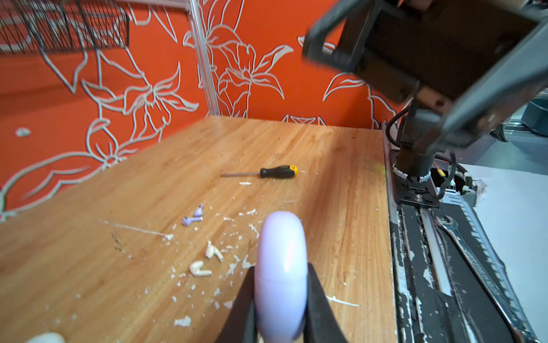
**Report the depth value at point (283,42). (in centimetres)**
69.0 centimetres

**How far back from the lens is point (450,319) in centimetres?**
21.5 centimetres

**Q: distance between point (271,77) and point (301,296) in centimetres?**
79.4 centimetres

**Depth reading at point (301,296) in centimetres?**
6.7 centimetres

**Depth reading at point (360,269) in centimetres?**
26.5 centimetres

**How far does point (264,59) lie from the point of view of this shot in centimetres?**
74.5 centimetres

**Looking at this photo, what's the depth of point (271,77) in centimetres?**
76.9 centimetres

